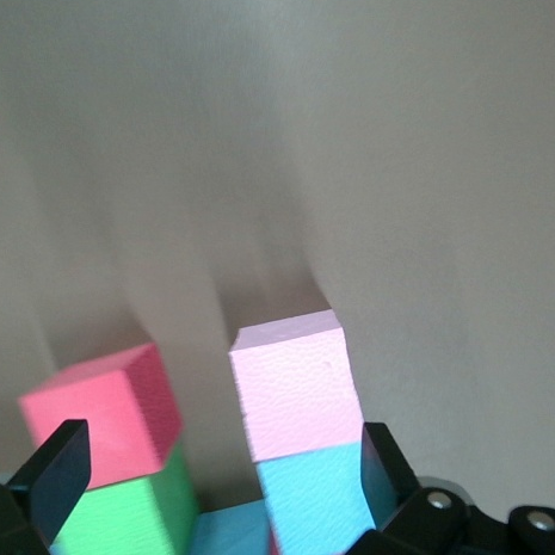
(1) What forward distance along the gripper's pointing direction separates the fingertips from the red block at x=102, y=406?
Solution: 8.3 cm
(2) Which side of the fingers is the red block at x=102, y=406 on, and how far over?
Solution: 7.2 cm left
